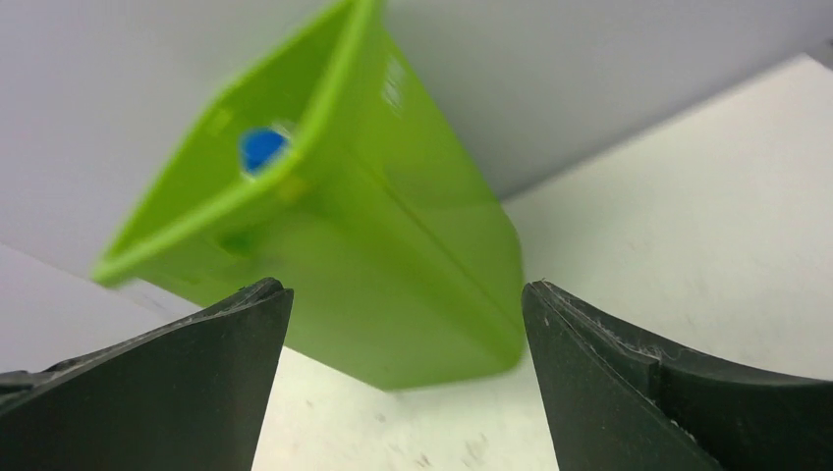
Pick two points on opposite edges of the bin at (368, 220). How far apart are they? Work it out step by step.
True size: about 43.8 cm
Opposite edges: (195, 125), (518, 245)
Size in the image = sqrt((518 - 195)^2 + (245 - 125)^2) = 345 px
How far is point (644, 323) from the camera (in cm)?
44.9
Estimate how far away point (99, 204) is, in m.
0.681
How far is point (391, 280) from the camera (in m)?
0.352
